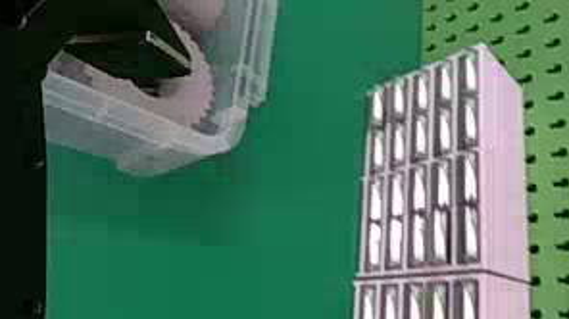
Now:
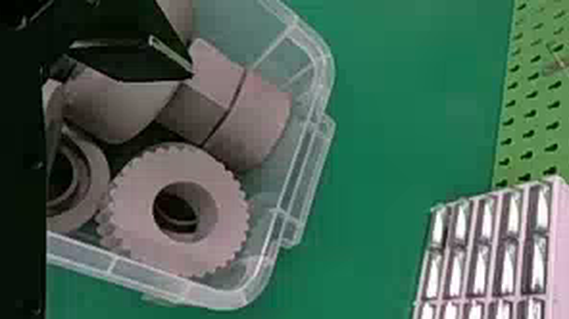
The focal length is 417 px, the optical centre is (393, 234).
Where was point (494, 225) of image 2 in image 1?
[429, 96]
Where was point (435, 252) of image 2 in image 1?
[377, 130]
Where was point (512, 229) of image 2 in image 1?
[445, 96]
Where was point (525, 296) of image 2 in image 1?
[462, 151]
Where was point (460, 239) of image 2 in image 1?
[399, 113]
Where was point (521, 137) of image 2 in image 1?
[445, 21]
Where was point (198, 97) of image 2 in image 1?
out of view
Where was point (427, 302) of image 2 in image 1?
[375, 175]
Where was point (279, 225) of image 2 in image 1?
[244, 81]
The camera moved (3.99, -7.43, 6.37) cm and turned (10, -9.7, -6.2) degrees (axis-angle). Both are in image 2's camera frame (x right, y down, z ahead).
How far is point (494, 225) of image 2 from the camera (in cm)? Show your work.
Same point in image 1: (429, 96)
Lens distortion: small
Corrected for the turn = (429, 96) rotated by (-10, 9.7, 6.2) degrees = (510, 178)
Shift in y = 178 − 225 = -47 px
Pixels from centre = 178 − 234 = -56 px
Depth = (focal length × move down − pixels from centre × move ahead) ÷ shift = (417 × (-7.43) − (-56) × 6.37) ÷ (-47) = (-3098.31 − (-356.72)) ÷ (-47) = -2741.59 ÷ (-47) = 58.3 cm
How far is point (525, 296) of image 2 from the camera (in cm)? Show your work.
Same point in image 1: (462, 151)
Lens distortion: small
Corrected for the turn = (462, 151) rotated by (-10, 9.7, 6.2) degrees = (540, 235)
Shift in y = 235 − 296 = -61 px
Pixels from centre = 235 − 234 = 1 px
Depth = (focal length × move down − pixels from centre × move ahead) ÷ shift = (417 × (-7.43) − 1 × 6.37) ÷ (-61) = (-3098.31 − 6.37) ÷ (-61) = -3104.68 ÷ (-61) = 50.9 cm
